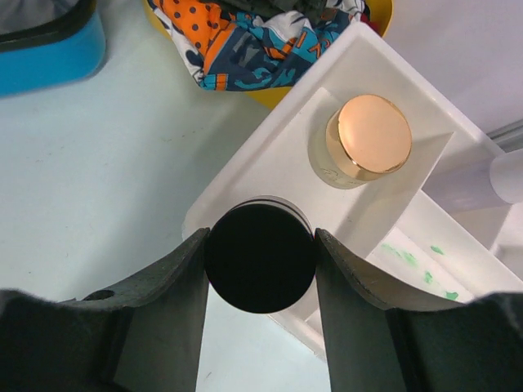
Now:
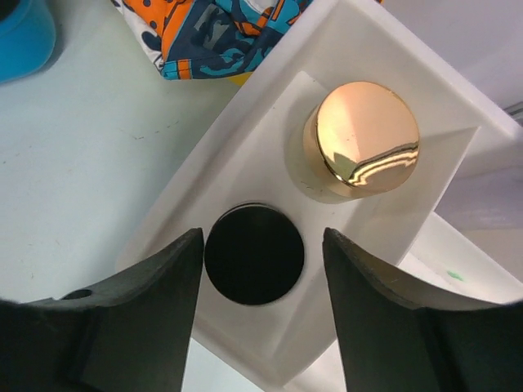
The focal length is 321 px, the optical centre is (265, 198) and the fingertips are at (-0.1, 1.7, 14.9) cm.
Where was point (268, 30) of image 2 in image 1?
[292, 55]
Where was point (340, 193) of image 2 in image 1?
[353, 176]
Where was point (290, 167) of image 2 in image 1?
[311, 158]
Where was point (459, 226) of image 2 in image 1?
[442, 206]
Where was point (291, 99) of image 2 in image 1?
[312, 108]
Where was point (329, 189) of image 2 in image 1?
[345, 173]
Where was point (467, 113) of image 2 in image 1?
[445, 122]
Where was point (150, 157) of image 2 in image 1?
[176, 157]
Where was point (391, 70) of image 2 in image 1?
[391, 88]
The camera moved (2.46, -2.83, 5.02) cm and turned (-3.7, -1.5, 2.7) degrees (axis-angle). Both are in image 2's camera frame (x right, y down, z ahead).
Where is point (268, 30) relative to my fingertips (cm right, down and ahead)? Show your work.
Same point in image 1: (292, 55)
Lens distortion: small
Corrected for the turn = (292, 55) rotated by (3.7, 1.5, -2.7) degrees = (294, 28)
Parallax in x = 294 - 268 = 26 px
Pixels from centre = 294 - 265 = 29 px
Depth = (focal length * move right - pixels from centre * move ahead) / parallax = (321 * 2.46 - 29 * 5.02) / 26 = (789.66 - 145.58) / 26 = 644.08 / 26 = 24.8 cm
Right of the camera = (x - centre x) * depth / focal length = (268 - 265) * 24.8 / 321 = 0.2 cm
Down from the camera = (y - centre y) * depth / focal length = (30 - 198) * 24.8 / 321 = -13.0 cm
Offset = (right, down, depth) - fingertips = (0.2, -13.0, 24.8) - (-0.1, 1.7, 14.9) = (0.3, -14.7, 9.9) cm
Would the fingertips close on that exact spot? no
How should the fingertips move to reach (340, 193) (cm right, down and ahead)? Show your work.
Same point in image 1: (353, 176)
Lens distortion: small
Corrected for the turn = (353, 176) rotated by (3.7, 1.5, -2.7) degrees = (361, 150)
Parallax in y = 150 - 193 = -43 px
Pixels from centre = 150 - 198 = -48 px
Depth = (focal length * move down - pixels from centre * move ahead) / parallax = (321 * (-2.83) - (-48) * 5.02) / (-43) = (-908.43 - (-240.96)) / (-43) = -667.47 / (-43) = 15.5 cm
Right of the camera = (x - centre x) * depth / focal length = (340 - 265) * 15.5 / 321 = 3.6 cm
Down from the camera = (y - centre y) * depth / focal length = (193 - 198) * 15.5 / 321 = -0.2 cm
Offset = (right, down, depth) - fingertips = (3.6, -0.2, 15.5) - (-0.1, 1.7, 14.9) = (3.7, -1.9, 0.6) cm
Would the fingertips close on that exact spot? no
